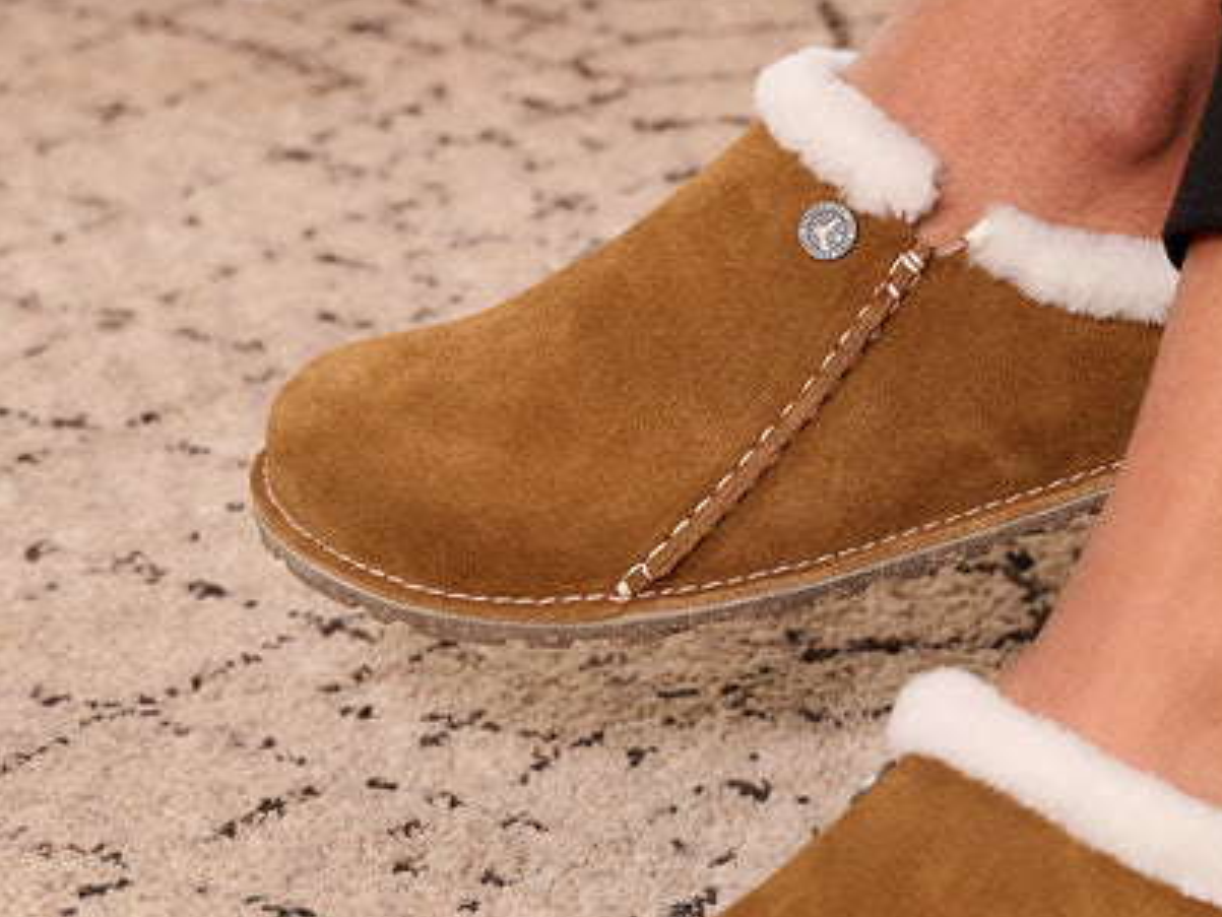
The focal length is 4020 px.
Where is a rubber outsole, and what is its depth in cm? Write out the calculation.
Position in the image: (647, 604)
Edge pixels: (318, 592), (1104, 495)
Size in the image = √((1104 − 318)² + (592 − 495)²) = 792 px
True size ≈ 19.1 cm
Depth = focal length × true size / size in the image = 4020 × 19.1 / 792 = 96.9 cm
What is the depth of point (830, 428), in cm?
97.7
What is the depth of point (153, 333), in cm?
128.8
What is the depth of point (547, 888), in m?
0.971
